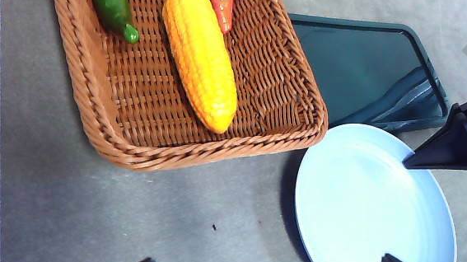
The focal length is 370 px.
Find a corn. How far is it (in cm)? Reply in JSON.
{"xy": [199, 56], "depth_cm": 30.6}
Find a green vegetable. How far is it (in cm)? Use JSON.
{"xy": [112, 6], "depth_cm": 31.0}
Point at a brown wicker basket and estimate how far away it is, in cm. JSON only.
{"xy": [280, 77], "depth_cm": 35.4}
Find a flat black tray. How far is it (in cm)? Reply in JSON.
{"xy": [362, 69], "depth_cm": 48.7}
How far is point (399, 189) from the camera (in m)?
0.436
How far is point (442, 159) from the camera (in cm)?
40.4
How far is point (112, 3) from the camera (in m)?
0.310
